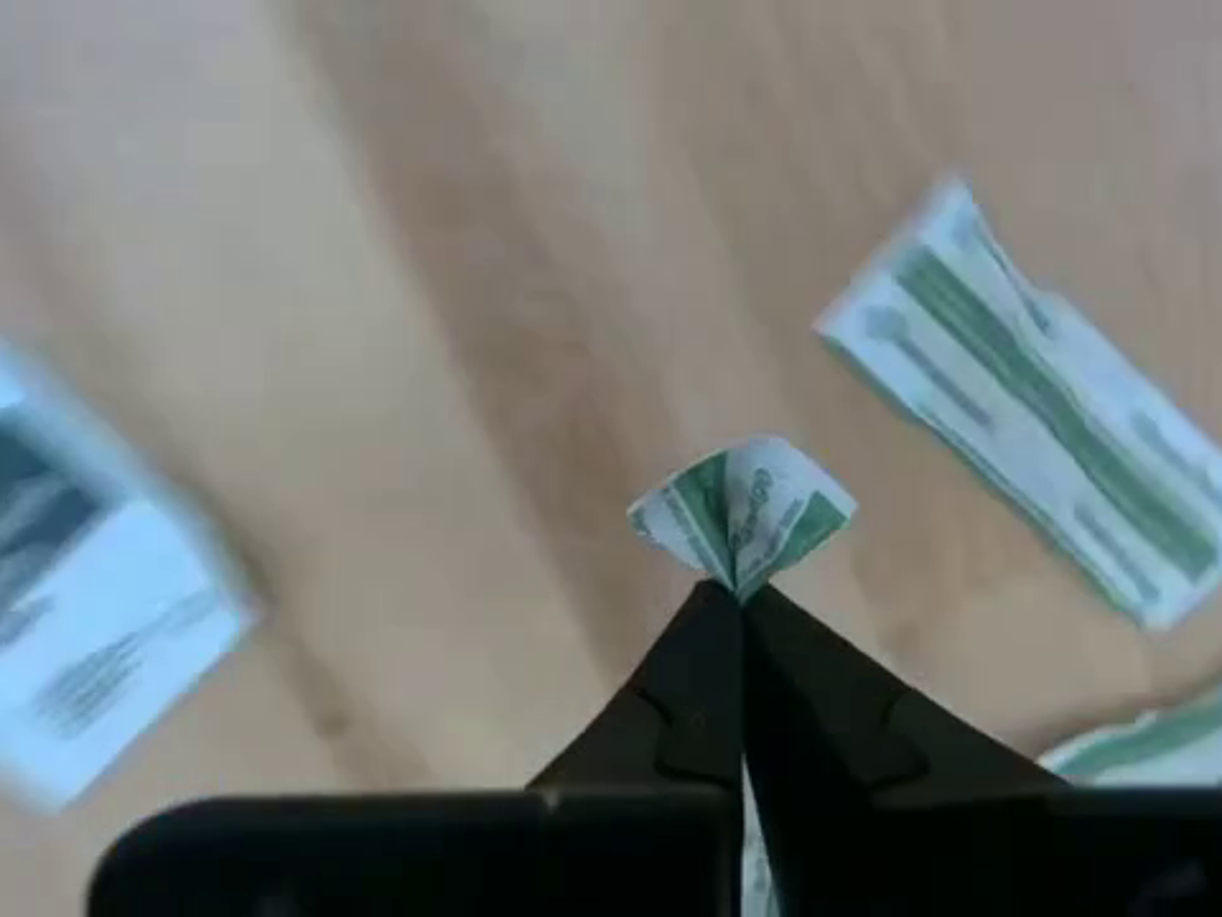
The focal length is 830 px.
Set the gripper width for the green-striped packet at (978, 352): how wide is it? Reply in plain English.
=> The true width of the green-striped packet at (978, 352) is 3.2 cm.
